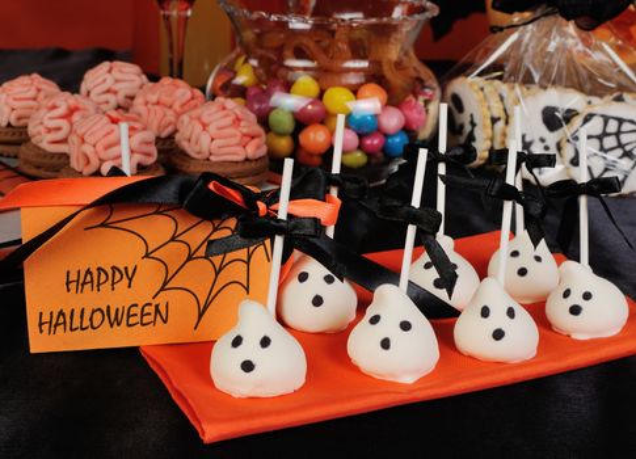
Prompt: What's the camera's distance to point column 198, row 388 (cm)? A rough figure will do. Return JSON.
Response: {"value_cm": 62}

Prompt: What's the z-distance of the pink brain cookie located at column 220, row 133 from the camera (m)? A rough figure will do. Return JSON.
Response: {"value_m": 0.85}

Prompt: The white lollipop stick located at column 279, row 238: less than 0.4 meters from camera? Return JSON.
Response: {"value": false}

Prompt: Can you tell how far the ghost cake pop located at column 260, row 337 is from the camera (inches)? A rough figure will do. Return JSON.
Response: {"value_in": 24}

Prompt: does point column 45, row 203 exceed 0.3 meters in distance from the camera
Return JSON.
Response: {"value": true}

